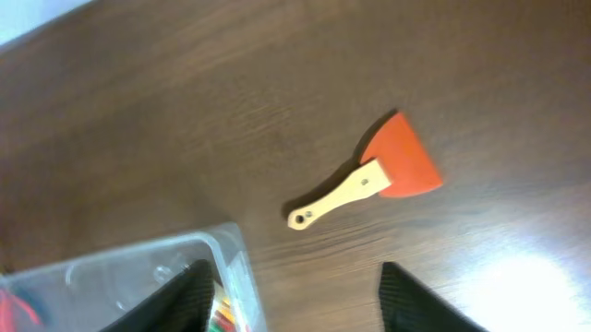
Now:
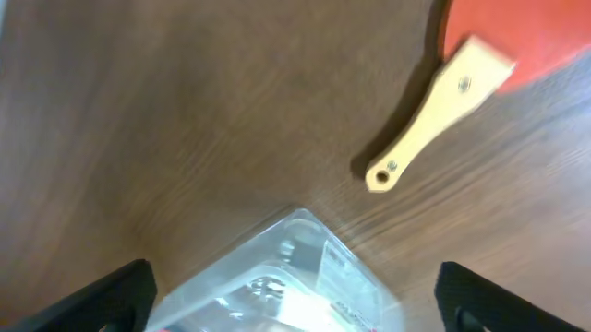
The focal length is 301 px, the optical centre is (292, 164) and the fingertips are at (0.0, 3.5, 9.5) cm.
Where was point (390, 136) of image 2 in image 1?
[314, 197]
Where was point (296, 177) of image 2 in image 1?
[242, 199]
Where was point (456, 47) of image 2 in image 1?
[367, 160]
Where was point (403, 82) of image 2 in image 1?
[335, 167]
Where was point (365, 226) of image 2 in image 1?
[272, 256]
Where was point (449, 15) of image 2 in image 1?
[369, 143]
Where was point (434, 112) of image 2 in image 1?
[344, 191]
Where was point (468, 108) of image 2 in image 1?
[362, 197]
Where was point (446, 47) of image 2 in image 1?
[362, 158]
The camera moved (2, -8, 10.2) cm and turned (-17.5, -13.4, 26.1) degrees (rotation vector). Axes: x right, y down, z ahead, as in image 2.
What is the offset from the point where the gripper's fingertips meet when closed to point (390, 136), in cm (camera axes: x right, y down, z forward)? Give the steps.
Same point in image 1: (314, 197)
Lens distortion: small
Without the rotation = (314, 197) rotated by (17.5, 13.4, -26.1) degrees = (378, 75)
Parallax in y = 75 - 136 = -61 px
Pixels from centre = 75 - 164 = -89 px
Depth = (focal length × move down - pixels from centre × move ahead) / parallax = (301 × (-8) - (-89) × 10.2) / (-61) = (-2408 - (-907.8)) / (-61) = -1500.2 / (-61) = 24.6 cm
Right of the camera = (x - centre x) × depth / focal length = (390 - 292) × 24.6 / 301 = 8.0 cm
Down from the camera = (y - centre y) × depth / focal length = (136 - 164) × 24.6 / 301 = -2.3 cm
From the fingertips = (right, down, depth) - fingertips = (8.0, -2.3, 24.6) - (0.0, 3.5, 9.5) = (8.0, -5.8, 15.1) cm
Would the fingertips close on that exact spot? no
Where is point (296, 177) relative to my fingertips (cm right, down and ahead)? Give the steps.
Same point in image 1: (242, 199)
Lens distortion: small
Without the rotation = (242, 199) rotated by (17.5, 13.4, -26.1) degrees = (311, 112)
Parallax in y = 112 - 177 = -65 px
Pixels from centre = 112 - 164 = -52 px
Depth = (focal length × move down - pixels from centre × move ahead) / parallax = (301 × (-8) - (-52) × 10.2) / (-65) = (-2408 - (-530.4)) / (-65) = -1877.6 / (-65) = 28.9 cm
Right of the camera = (x - centre x) × depth / focal length = (296 - 292) × 28.9 / 301 = 0.4 cm
Down from the camera = (y - centre y) × depth / focal length = (177 - 164) × 28.9 / 301 = 1.2 cm
From the fingertips = (right, down, depth) - fingertips = (0.4, 1.2, 28.9) - (0.0, 3.5, 9.5) = (0.4, -2.3, 19.4) cm
Would the fingertips close on that exact spot? no
